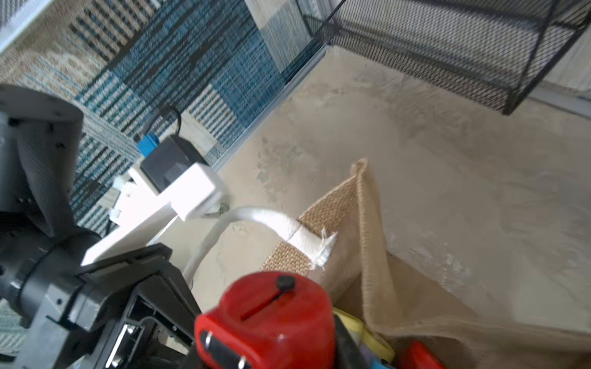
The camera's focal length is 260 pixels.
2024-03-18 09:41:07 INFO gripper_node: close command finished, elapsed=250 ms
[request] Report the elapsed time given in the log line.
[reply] 250 ms
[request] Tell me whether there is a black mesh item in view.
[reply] Yes, a black mesh item is visible at the top right.
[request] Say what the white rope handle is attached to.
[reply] The white rope handle is attached to a woven, burlap-like tan bag.
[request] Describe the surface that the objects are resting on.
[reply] They are on a smooth, mottled beige-grey surface.
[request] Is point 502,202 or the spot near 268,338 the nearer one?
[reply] The spot near 268,338
